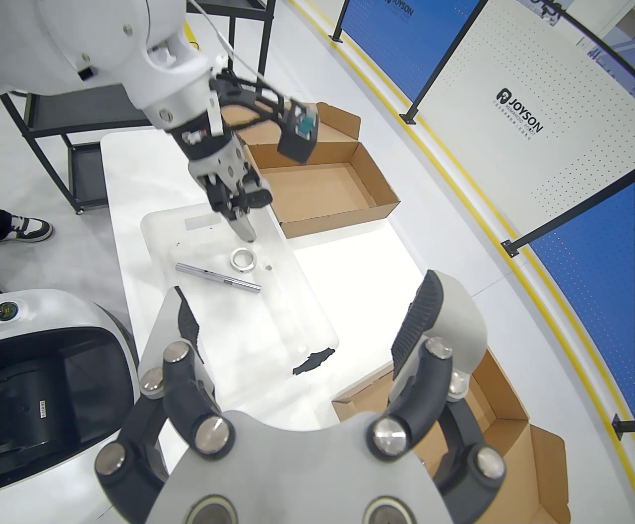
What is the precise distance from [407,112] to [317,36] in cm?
149.7

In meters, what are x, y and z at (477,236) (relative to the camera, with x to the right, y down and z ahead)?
(1.322, -0.270, 1.767)

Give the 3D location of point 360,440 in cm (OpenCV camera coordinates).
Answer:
(1.3, 4.0, 5.7)

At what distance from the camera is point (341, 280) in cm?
51.0

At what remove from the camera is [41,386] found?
21.36 inches

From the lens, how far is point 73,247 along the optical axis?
3.301ft

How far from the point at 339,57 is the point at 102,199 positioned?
2685mm

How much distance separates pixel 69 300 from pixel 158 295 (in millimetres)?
431

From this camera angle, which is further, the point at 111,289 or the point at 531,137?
the point at 531,137

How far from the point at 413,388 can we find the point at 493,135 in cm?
224.9

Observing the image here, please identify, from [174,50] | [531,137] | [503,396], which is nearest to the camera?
[174,50]

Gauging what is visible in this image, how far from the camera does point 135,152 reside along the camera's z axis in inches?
19.43

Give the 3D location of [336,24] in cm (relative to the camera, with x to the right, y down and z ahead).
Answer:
(33.5, -282.5, 240.8)

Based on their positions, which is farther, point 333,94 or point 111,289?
point 333,94

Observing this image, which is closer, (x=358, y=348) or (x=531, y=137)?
(x=358, y=348)

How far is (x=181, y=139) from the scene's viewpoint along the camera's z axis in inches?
9.11

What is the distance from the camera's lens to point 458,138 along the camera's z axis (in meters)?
1.79

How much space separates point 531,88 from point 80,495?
8.632ft

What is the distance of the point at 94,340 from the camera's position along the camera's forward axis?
0.63 m

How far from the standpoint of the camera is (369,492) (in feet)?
0.16

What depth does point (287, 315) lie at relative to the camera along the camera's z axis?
444 millimetres

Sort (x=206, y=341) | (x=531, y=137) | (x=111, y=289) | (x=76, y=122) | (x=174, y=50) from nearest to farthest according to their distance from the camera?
(x=174, y=50)
(x=206, y=341)
(x=76, y=122)
(x=111, y=289)
(x=531, y=137)

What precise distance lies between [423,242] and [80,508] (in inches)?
71.80
